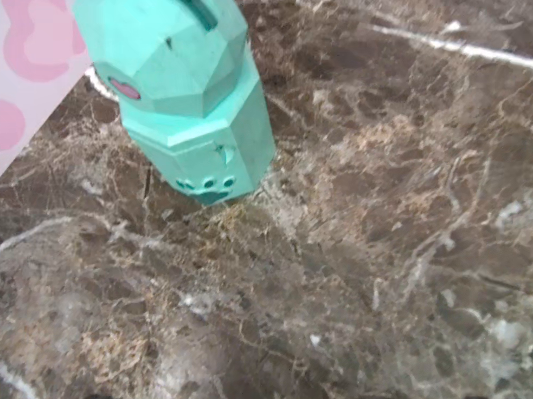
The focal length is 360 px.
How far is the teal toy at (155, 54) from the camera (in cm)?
12.2
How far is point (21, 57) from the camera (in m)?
0.25
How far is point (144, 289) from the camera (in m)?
0.17
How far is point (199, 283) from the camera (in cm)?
17.0
